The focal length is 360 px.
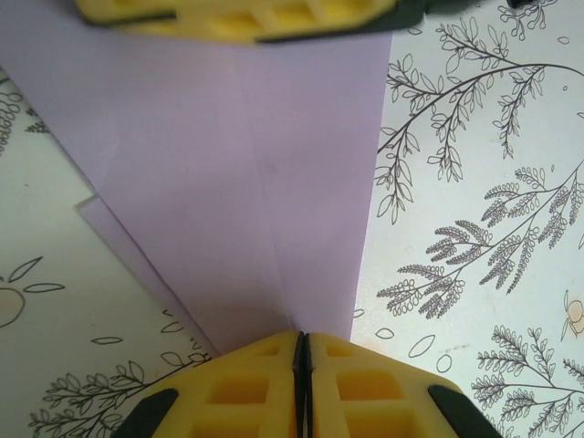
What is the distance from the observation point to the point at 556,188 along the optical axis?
138 mm

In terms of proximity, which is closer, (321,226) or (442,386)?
(442,386)

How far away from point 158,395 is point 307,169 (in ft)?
0.21

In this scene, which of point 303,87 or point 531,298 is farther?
point 531,298

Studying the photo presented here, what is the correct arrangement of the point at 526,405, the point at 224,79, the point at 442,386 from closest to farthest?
1. the point at 442,386
2. the point at 224,79
3. the point at 526,405

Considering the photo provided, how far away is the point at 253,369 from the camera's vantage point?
71 millimetres

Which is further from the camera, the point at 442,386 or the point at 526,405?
the point at 526,405

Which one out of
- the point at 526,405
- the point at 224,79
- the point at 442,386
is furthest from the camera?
the point at 526,405

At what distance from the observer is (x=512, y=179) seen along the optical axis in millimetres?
129

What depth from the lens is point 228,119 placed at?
0.294ft

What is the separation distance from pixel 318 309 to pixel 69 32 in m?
0.09

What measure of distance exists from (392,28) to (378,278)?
0.07m

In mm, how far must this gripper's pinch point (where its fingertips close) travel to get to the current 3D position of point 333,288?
18

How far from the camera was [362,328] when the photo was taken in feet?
0.34

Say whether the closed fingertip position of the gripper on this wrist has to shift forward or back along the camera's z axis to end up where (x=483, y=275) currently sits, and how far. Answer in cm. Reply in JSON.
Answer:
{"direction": "forward", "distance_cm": 2.8}

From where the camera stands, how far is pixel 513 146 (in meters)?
0.13

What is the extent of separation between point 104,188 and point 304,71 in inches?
2.35

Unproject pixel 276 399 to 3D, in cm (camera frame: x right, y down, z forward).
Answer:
(-0.3, 3.0, 6.0)

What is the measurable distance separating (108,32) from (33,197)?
40 millimetres

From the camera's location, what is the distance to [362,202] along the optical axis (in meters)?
0.10

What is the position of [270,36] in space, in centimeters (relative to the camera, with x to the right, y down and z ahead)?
(-0.6, -4.3, 8.3)

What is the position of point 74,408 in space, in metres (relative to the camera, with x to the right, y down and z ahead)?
(-0.047, 0.041, 0.076)

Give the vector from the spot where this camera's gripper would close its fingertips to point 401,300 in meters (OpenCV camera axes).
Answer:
(0.031, -0.010, 0.015)

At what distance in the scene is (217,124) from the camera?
0.09m

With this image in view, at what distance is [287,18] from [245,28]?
0.036 ft

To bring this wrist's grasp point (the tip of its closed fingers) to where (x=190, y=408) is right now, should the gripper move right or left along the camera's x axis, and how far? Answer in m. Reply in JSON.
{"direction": "left", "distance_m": 0.019}

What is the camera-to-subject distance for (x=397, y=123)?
4.34 inches
